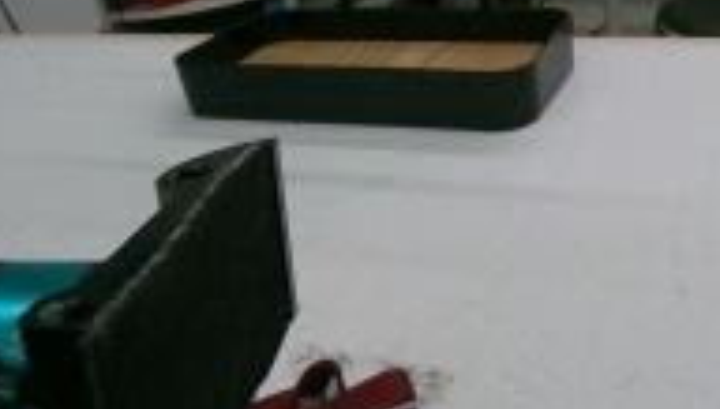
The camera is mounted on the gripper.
### The tray near [373, 69] closer than point [440, 305]?
No

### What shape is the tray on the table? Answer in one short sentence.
The tray is rectangular with rounded corners.

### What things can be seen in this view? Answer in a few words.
Black tray, gripper jaw, red strap-like object, white table

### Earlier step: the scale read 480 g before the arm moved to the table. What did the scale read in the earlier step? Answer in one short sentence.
The scale read 480 g.

### Compute the depth of point [80, 46] in camera coordinates. [inches]
About 24.9 inches

### How much is the distance from point [133, 84] to the tray near [373, 69] in inches?
About 7.6 inches

### Check if point [553, 208] is closer to camera than point [133, 84].
Yes

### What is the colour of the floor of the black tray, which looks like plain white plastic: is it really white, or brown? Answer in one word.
Brown

